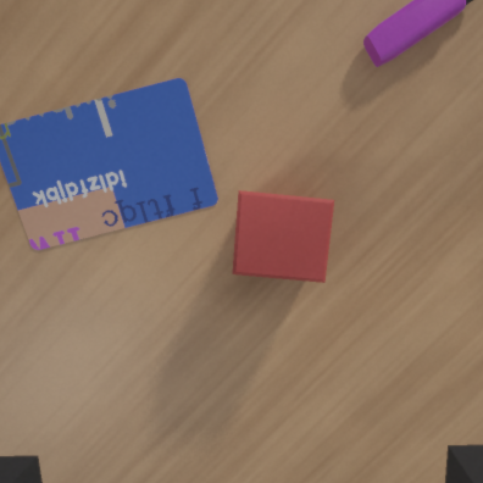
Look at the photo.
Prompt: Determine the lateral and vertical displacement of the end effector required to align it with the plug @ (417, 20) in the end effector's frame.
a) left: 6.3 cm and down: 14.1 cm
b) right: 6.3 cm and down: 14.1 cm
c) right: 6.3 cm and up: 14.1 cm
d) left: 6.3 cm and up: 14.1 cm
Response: c

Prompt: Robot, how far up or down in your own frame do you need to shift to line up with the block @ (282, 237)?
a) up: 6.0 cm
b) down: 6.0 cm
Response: a

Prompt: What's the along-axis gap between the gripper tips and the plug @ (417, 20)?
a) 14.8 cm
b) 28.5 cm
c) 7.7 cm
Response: c

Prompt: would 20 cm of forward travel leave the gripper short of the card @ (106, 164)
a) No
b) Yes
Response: a

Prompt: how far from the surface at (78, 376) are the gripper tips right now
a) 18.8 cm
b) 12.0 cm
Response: b

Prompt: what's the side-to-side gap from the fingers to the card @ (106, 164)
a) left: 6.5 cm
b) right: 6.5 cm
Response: a

